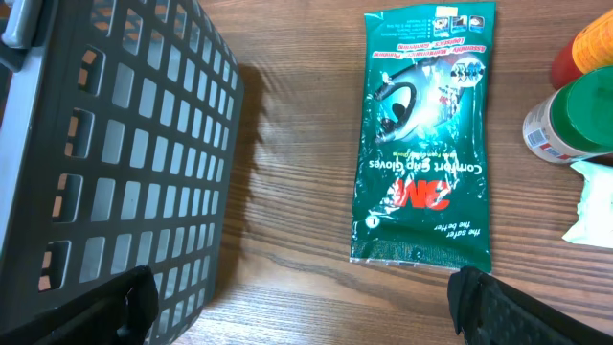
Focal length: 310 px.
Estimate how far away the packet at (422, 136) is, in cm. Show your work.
Physical span ≈ 12.5 cm
Edges: (361, 135), (482, 137)
Apparent span = sqrt((482 - 361)^2 + (137 - 135)^2) = 121 px
Depth = focal length * physical span / apparent span = 310 * 12.5 / 121 = 32.0 cm
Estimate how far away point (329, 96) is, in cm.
38.6
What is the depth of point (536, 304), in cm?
6.8
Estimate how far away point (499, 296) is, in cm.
7.5
